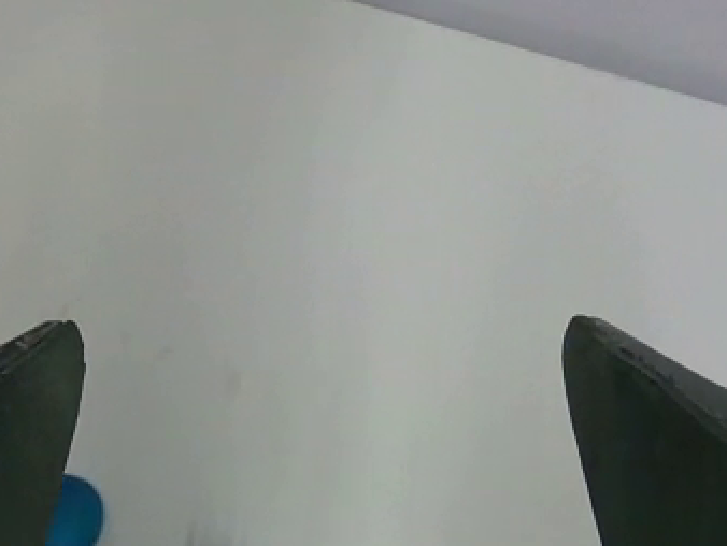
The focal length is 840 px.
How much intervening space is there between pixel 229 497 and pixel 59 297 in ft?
0.418

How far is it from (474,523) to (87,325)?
8.35 inches

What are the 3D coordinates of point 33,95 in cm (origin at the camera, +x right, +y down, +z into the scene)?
(-18.0, -9.7, 44.3)

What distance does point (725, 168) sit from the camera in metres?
0.552

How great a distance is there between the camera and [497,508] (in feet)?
1.393

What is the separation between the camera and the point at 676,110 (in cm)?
56.1

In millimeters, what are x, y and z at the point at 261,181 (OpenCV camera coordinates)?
(-57, -51, 459)

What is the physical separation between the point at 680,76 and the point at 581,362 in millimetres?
475

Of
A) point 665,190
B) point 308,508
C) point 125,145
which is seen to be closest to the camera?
point 308,508

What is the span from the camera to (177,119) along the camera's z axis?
461mm

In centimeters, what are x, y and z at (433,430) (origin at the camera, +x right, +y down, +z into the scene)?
(3.5, 7.9, 43.1)

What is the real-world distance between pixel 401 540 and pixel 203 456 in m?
0.102

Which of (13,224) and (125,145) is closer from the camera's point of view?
(13,224)

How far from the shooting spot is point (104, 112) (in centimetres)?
45.0

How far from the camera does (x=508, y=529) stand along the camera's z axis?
42.2 centimetres

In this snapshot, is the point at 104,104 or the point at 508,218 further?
the point at 508,218

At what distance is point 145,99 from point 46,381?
358mm

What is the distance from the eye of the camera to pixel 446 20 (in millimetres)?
538

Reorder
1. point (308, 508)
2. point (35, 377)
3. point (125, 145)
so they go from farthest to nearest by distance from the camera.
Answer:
point (125, 145) → point (308, 508) → point (35, 377)

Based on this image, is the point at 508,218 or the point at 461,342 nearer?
the point at 461,342

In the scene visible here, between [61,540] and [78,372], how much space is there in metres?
0.250

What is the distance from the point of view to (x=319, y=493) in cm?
40.4

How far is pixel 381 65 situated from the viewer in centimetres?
51.2
